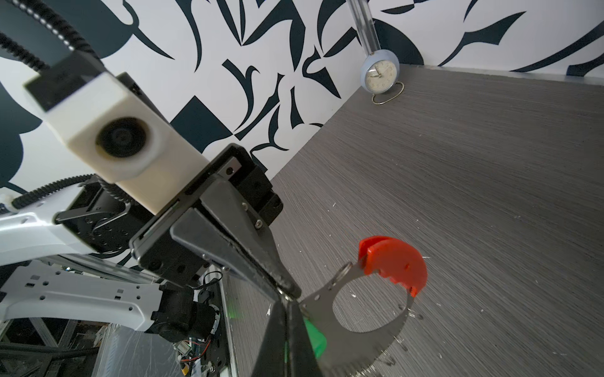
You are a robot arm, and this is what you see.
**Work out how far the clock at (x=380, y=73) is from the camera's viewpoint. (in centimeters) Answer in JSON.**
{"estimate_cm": 49}

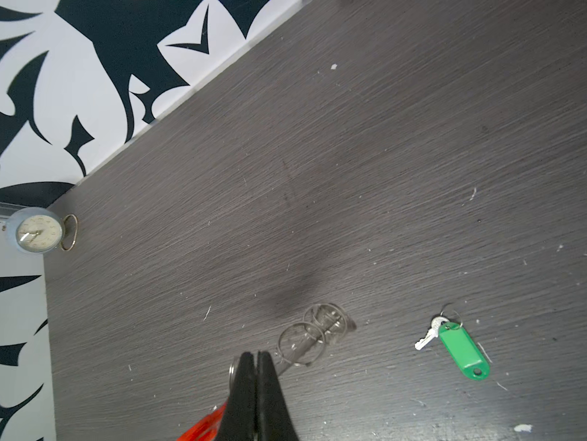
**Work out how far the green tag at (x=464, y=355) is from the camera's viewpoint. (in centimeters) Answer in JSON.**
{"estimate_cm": 25}

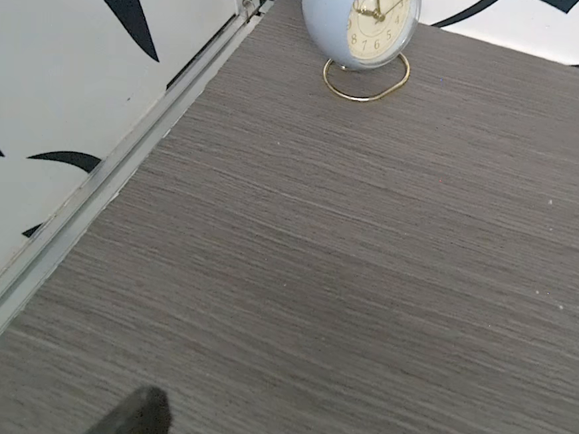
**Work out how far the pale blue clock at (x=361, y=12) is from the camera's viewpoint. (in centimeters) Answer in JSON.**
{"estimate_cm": 29}

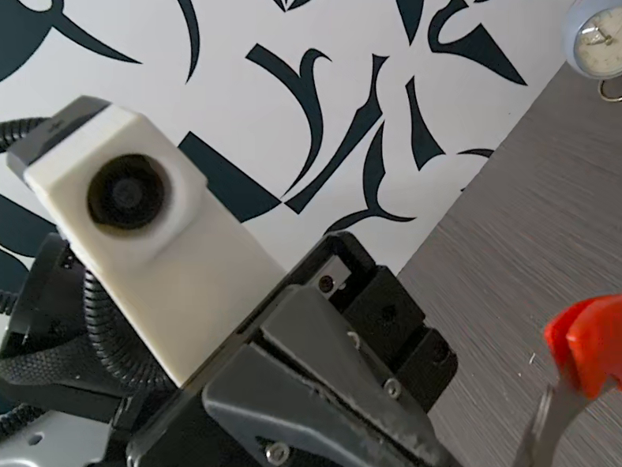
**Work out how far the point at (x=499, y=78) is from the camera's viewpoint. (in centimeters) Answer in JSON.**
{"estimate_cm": 69}

